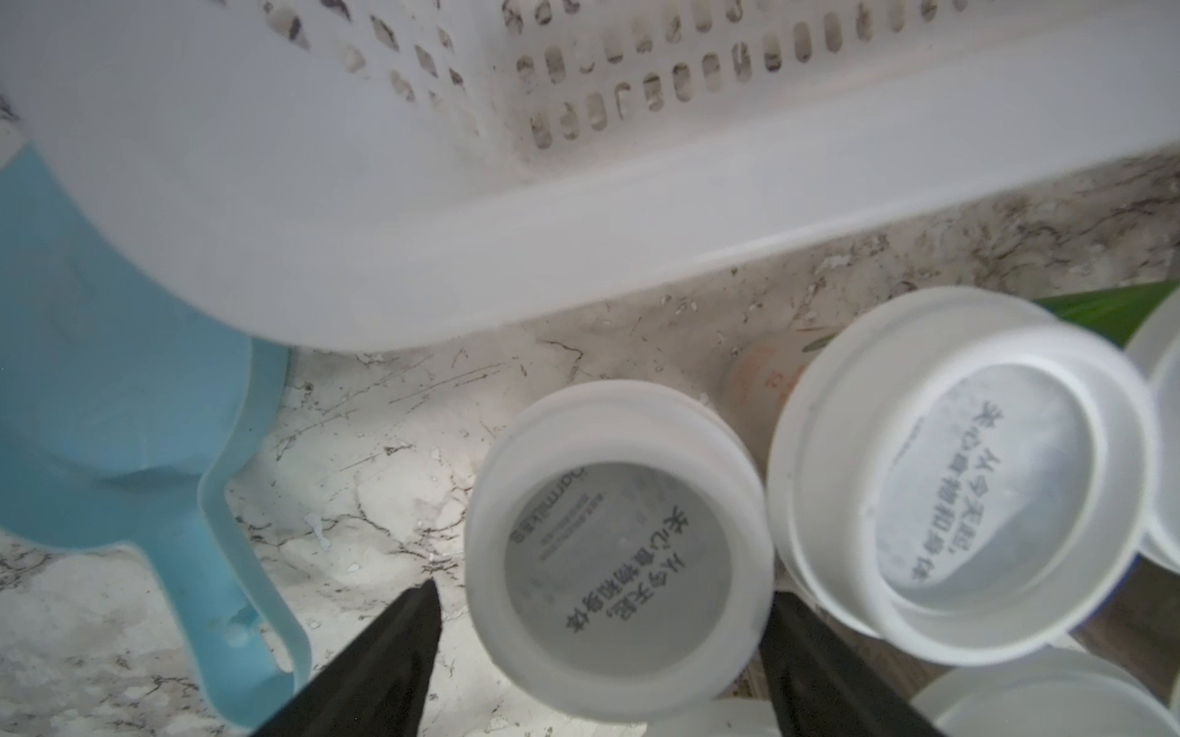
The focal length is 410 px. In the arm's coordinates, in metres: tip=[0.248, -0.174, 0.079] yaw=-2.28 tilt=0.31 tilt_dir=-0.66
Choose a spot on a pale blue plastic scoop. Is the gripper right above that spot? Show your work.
Pale blue plastic scoop: at (141, 395)
Going straight down, the gripper lands at: (598, 482)
Gap right in the picture ≈ -0.175 m
Gap up in the picture ≈ 0.034 m
Picture right, in the arm's axes = (cos(yaw), sin(yaw)) = (cos(-2.28), sin(-2.28)) = (-0.651, -0.759)
Picture up, in the arm's axes = (-sin(yaw), cos(yaw)) = (0.759, -0.651)
Move = gap right × picture right + gap up × picture up = -0.175 × (-0.651, -0.759) + 0.034 × (0.759, -0.651) = (0.140, 0.111) m
Goal = tip + move = (0.248, -0.174) + (0.140, 0.111) = (0.388, -0.063) m
Distance to move = √(0.140² + 0.111²) = 0.179 m
Lined up (within 0.02 m)? 0.179 ≥ 0.02, so no
